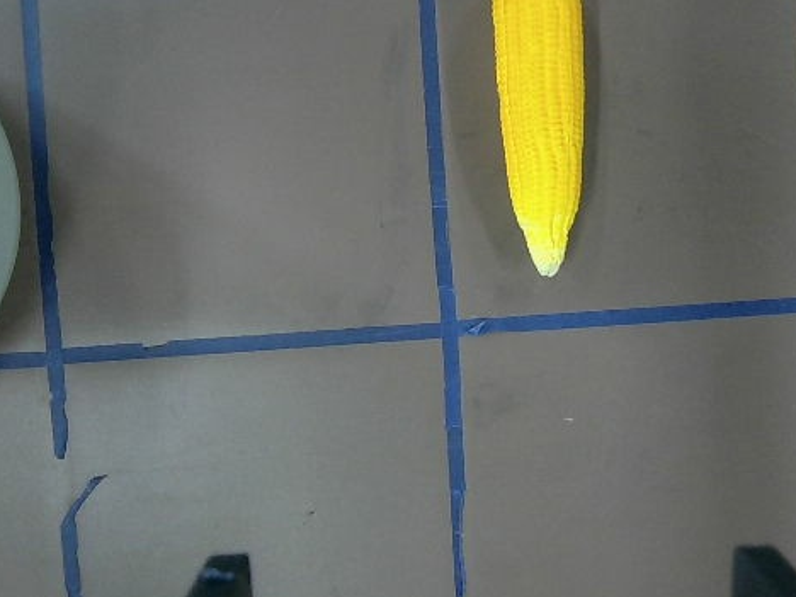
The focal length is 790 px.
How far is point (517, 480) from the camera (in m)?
0.49
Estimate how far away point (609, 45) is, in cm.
48.6
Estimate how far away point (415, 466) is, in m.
0.49
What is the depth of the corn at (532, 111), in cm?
44.9
